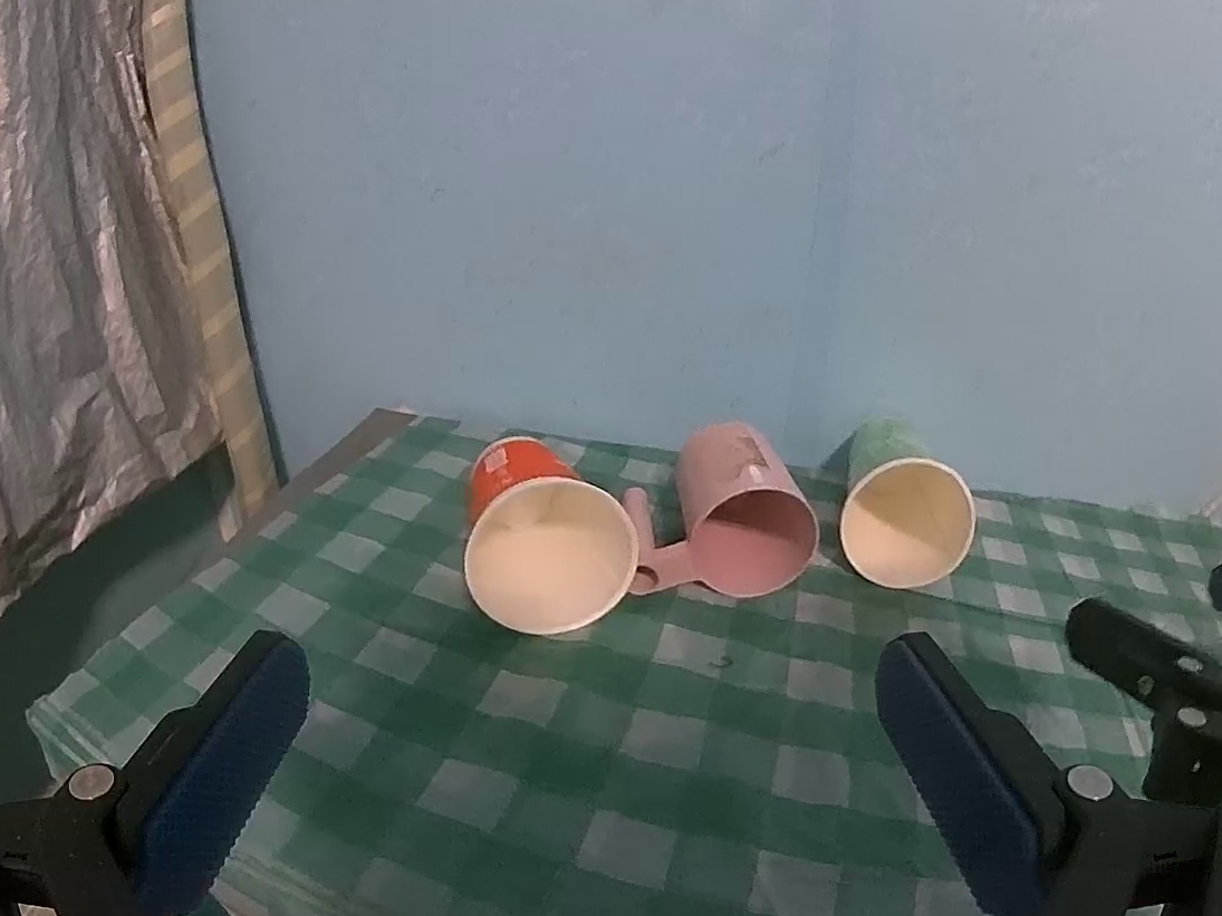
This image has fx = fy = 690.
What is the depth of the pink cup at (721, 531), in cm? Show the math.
Actual size ≈ 10.8 cm
Endpoints: (711, 425), (728, 594)
Apparent size = √((728 − 711)² + (594 − 425)²) = 170 px
Distance from the camera = focal length × actual size / apparent size = 690 × 10.8 / 170 = 43.8 cm
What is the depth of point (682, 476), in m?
0.43
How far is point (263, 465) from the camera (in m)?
0.57
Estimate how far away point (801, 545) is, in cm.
38.9
